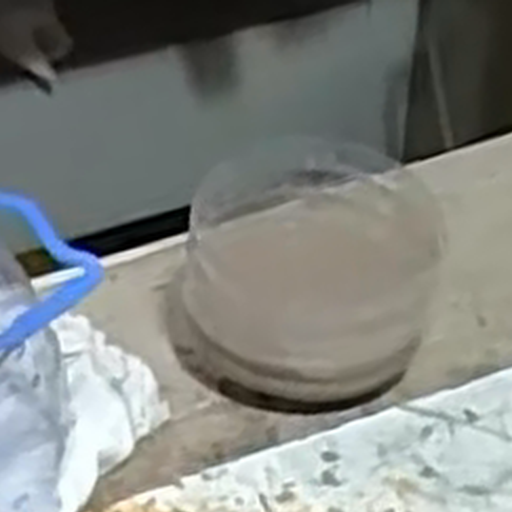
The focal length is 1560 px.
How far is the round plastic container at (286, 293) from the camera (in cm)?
62.1
